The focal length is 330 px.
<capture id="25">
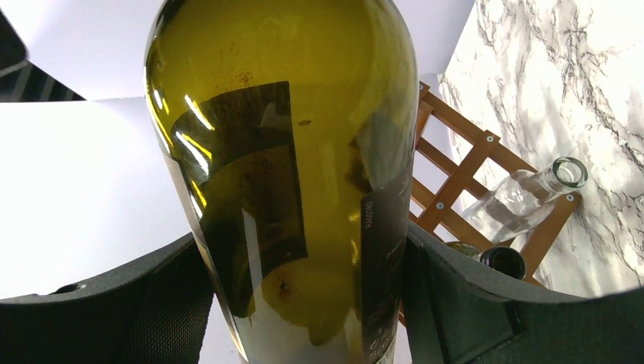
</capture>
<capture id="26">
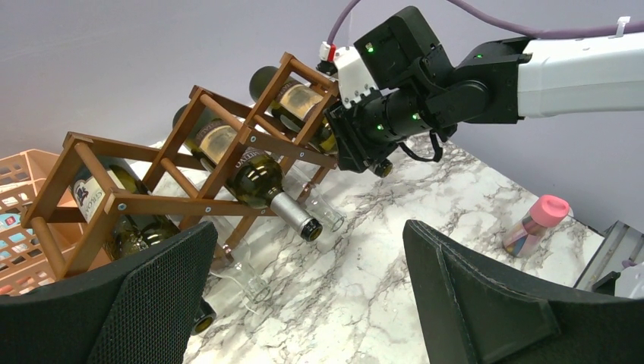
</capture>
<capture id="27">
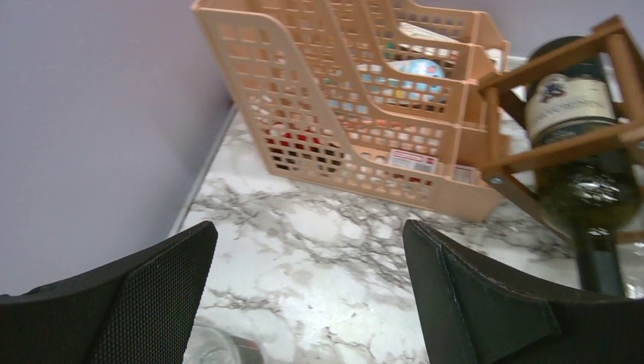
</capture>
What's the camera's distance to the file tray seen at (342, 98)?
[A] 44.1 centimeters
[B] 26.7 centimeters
[A]
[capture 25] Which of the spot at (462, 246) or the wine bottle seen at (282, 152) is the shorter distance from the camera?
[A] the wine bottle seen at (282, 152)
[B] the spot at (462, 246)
[A]
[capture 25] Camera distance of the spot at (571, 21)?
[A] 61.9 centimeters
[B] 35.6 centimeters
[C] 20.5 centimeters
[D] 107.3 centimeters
[B]
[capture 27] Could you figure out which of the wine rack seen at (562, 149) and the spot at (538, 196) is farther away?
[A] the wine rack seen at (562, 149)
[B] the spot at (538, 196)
[B]
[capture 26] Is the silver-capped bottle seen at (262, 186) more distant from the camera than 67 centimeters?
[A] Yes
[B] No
[B]
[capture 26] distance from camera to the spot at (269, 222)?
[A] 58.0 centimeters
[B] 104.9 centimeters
[A]
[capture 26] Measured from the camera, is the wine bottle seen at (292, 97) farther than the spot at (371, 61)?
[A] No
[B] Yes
[B]
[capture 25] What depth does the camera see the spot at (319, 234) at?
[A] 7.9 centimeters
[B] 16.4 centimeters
[A]
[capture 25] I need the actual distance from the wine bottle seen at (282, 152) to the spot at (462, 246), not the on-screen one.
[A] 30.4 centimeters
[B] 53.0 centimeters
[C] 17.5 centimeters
[A]
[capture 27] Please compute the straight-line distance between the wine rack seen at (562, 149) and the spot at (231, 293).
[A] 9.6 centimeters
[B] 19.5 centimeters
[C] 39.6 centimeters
[C]
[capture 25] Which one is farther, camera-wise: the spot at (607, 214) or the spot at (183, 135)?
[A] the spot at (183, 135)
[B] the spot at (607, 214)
[B]
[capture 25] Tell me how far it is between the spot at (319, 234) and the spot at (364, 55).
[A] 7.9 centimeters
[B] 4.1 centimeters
[B]
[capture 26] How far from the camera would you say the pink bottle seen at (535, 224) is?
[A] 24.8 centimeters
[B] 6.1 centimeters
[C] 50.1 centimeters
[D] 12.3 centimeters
[C]
